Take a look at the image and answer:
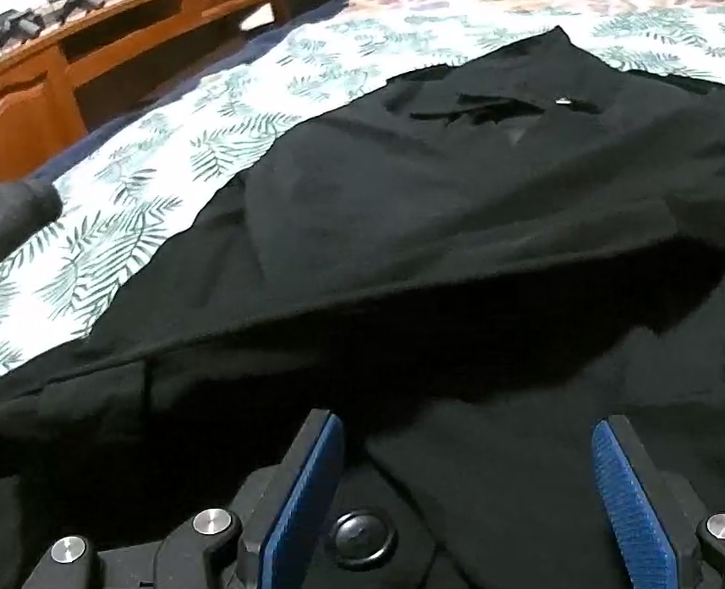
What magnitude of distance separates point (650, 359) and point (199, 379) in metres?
0.16

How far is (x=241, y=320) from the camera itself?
0.556 feet

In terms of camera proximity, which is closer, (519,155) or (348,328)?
(348,328)

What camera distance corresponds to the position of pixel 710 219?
0.637ft

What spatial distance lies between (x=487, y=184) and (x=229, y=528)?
0.30 meters

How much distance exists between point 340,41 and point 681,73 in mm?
614

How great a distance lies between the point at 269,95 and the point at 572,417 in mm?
640

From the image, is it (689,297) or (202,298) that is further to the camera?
(202,298)

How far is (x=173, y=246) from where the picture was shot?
36.2 centimetres

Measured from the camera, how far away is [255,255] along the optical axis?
0.33 metres

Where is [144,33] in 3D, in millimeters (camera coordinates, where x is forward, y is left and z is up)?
(1356, 705, 776)

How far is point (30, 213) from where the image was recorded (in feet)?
1.62

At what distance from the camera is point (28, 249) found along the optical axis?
468 mm

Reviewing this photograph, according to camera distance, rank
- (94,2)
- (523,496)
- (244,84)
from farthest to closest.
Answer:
(94,2)
(244,84)
(523,496)

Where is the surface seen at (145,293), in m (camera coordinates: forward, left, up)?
(0.324, 0.144, 0.000)

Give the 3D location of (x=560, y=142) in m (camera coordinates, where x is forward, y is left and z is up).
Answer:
(0.367, -0.149, 0.118)

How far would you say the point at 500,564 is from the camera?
0.428ft

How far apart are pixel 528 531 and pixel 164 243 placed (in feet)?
1.07

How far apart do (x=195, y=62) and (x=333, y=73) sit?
1.16 metres

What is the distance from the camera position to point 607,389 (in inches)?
6.67

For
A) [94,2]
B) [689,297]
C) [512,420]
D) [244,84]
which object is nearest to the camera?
[512,420]

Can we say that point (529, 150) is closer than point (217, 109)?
Yes

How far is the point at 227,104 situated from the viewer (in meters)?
0.69
